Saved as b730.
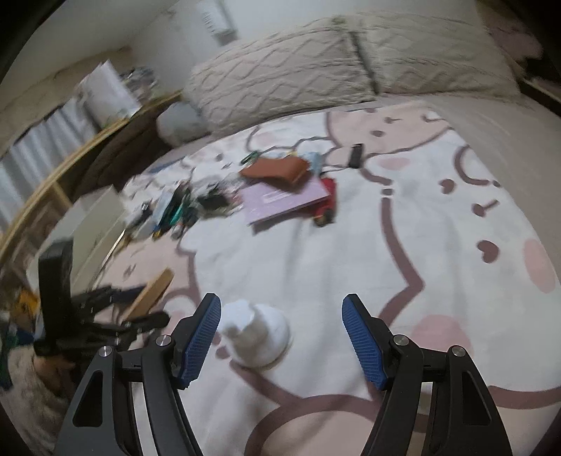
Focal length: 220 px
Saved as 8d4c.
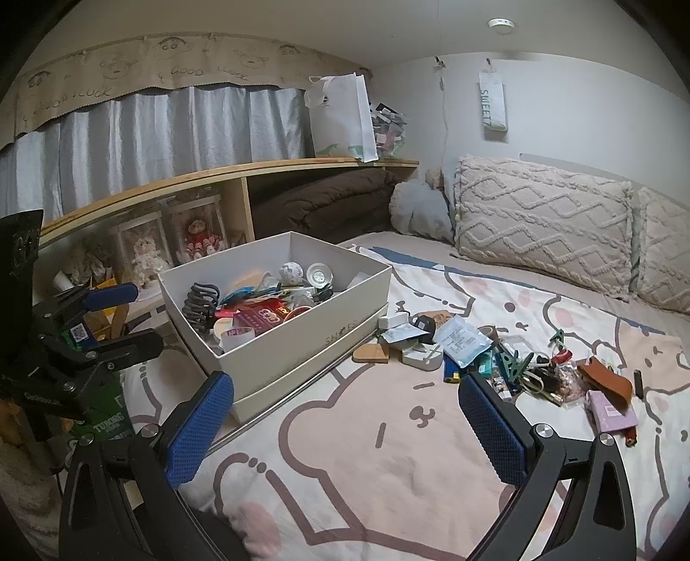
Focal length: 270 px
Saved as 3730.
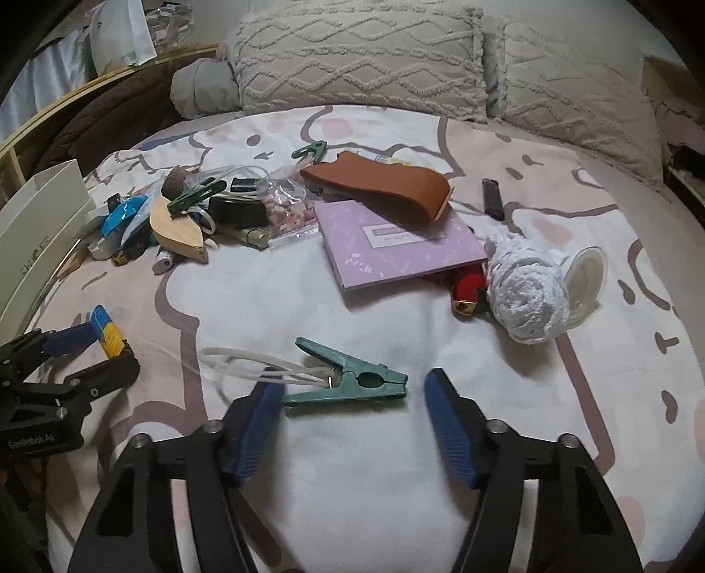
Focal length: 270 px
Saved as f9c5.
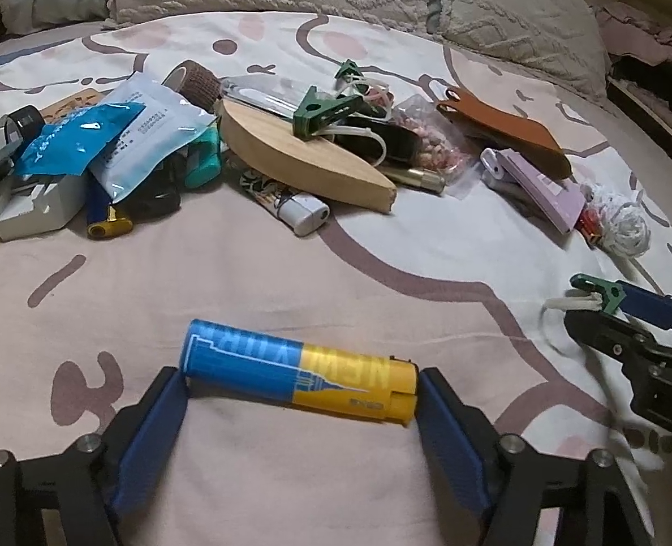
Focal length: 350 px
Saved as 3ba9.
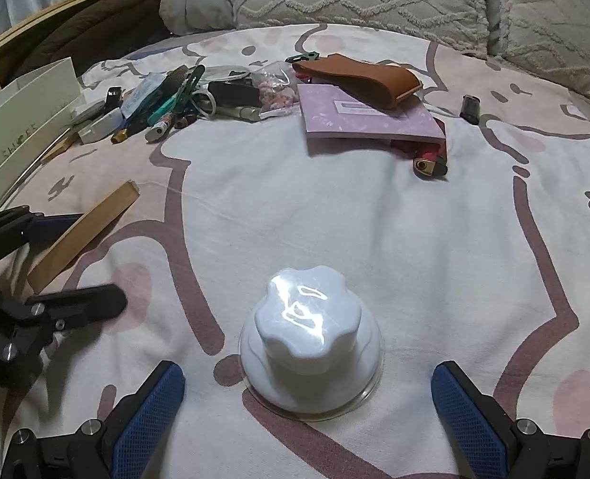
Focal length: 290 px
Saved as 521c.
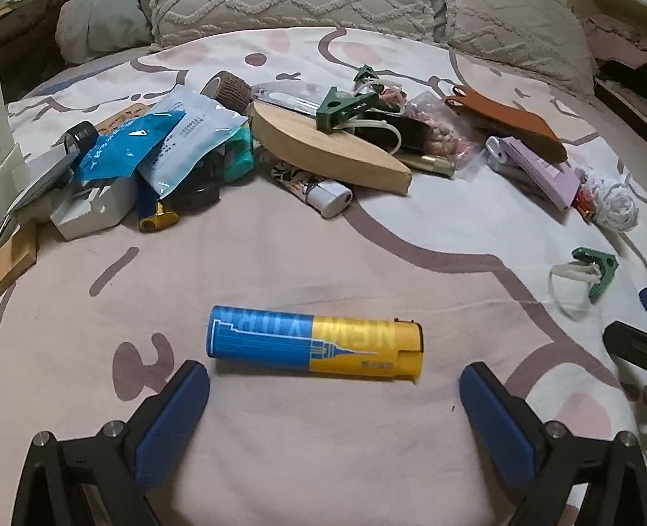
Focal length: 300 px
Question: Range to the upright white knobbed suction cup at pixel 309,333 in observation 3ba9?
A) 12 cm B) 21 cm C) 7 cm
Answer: C

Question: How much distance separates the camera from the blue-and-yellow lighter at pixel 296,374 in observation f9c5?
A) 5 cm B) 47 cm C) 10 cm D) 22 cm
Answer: C

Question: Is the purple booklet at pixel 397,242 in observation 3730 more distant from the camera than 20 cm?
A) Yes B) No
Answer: B

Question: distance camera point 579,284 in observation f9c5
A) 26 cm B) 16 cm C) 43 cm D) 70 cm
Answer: B

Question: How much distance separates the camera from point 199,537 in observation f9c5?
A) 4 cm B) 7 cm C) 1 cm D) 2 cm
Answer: B

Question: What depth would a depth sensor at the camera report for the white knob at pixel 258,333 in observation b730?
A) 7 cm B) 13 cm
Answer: B

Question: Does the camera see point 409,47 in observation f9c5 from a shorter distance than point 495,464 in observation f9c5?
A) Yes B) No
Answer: B

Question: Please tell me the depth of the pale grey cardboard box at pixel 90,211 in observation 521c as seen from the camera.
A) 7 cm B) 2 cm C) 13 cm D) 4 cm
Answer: C

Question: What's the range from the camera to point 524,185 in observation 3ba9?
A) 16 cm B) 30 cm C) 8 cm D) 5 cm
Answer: A

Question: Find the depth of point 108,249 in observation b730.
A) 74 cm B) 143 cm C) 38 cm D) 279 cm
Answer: C

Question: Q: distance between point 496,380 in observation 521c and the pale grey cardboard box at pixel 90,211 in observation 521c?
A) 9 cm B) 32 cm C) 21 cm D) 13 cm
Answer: C

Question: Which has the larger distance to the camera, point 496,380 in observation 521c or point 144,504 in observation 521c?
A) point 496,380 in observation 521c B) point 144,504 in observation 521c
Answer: A

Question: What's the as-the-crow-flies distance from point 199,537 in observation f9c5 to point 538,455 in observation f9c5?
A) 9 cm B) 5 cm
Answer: A

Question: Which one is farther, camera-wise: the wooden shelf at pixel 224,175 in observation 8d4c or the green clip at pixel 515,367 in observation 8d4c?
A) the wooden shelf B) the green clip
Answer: A

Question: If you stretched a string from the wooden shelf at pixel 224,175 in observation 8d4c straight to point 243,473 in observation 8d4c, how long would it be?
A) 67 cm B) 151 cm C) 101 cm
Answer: A

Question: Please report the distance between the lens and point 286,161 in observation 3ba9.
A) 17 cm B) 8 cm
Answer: A

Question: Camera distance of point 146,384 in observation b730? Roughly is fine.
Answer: 5 cm

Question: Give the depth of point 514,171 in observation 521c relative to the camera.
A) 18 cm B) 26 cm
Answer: A

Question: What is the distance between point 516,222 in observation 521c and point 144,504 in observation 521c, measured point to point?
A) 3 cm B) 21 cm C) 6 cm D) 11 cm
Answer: B

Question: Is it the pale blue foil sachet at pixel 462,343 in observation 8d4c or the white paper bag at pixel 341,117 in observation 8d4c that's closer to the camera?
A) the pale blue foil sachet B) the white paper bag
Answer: A

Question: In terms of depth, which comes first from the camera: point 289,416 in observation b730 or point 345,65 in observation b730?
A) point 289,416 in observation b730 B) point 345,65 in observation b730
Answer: A

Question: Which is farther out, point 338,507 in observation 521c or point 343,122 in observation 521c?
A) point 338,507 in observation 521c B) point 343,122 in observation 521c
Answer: B

